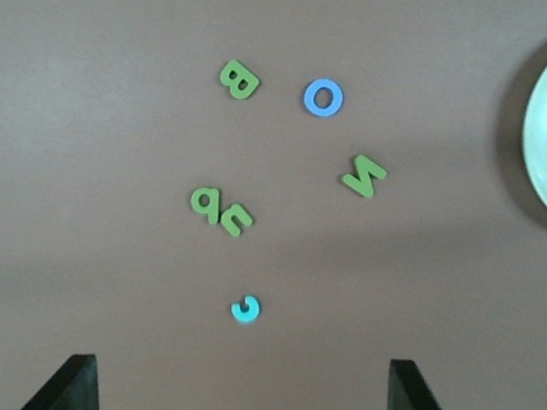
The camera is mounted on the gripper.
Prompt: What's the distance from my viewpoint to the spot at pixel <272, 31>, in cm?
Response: 42.9 cm

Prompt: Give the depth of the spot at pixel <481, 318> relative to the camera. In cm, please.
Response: 48.6 cm

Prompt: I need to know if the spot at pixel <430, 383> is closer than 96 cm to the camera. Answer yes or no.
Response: Yes

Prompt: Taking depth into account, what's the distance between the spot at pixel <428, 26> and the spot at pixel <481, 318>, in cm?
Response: 28.3 cm

